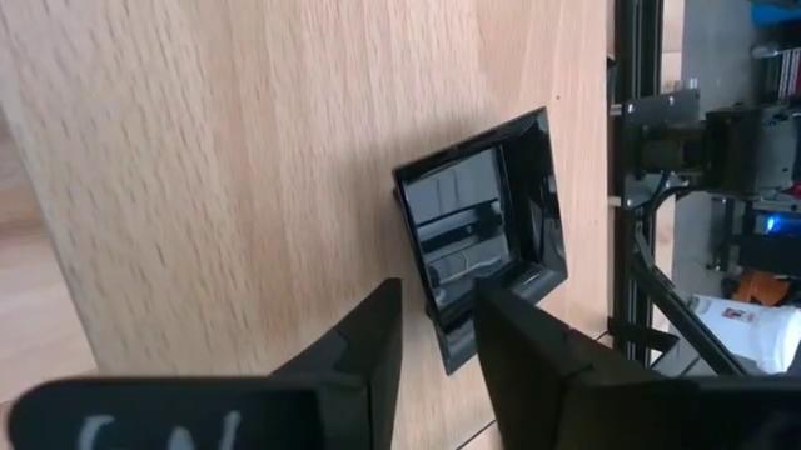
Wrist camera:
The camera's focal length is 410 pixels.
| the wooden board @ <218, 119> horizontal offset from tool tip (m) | left 0.050 |
